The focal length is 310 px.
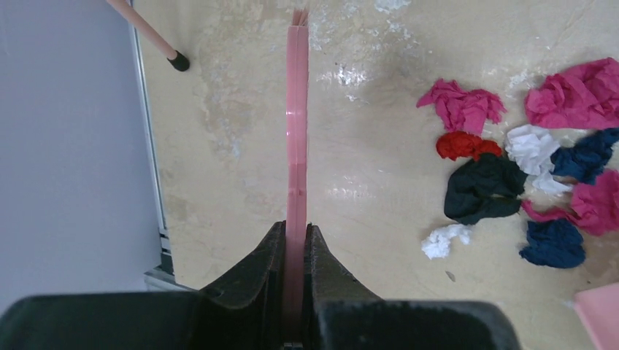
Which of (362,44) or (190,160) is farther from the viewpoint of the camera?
(190,160)

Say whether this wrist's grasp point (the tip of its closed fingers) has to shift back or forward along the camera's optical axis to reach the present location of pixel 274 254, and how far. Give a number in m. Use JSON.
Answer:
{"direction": "back", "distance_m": 0.046}

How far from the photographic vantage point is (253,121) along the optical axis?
394 millimetres

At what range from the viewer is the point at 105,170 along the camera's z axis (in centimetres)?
47.3

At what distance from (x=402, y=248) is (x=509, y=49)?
0.221 metres

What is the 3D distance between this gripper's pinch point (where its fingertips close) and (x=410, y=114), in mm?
214

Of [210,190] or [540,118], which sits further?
[210,190]

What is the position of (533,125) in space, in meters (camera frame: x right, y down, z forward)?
(0.185, -0.045, 0.263)

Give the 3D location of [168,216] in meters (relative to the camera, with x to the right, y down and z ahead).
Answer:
(-0.239, 0.064, 0.514)

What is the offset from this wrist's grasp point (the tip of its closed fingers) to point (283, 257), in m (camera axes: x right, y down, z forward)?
(-0.002, 0.002, -0.045)

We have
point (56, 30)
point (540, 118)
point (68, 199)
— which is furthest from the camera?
point (68, 199)

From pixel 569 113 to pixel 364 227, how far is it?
218 millimetres

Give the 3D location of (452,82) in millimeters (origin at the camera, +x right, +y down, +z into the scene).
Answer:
(126, -87, 284)

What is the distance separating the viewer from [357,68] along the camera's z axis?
323 mm

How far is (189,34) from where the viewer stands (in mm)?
399

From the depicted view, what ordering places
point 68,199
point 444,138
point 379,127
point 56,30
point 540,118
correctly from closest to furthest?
point 540,118 < point 444,138 < point 379,127 < point 56,30 < point 68,199

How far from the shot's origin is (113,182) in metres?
0.486

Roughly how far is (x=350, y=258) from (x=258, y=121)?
20.5 centimetres

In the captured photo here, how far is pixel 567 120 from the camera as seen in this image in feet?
0.802

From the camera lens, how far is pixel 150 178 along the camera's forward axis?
53.8 cm

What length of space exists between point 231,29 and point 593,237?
42.8 centimetres

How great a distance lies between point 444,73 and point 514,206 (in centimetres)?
13.9

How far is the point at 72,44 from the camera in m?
0.410

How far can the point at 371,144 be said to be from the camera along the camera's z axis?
33.8 centimetres

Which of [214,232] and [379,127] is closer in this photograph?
[379,127]

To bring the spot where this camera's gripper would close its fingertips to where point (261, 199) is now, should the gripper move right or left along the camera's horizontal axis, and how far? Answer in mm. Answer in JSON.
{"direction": "left", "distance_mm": 63}

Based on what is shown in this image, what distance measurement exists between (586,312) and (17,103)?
2.105 ft
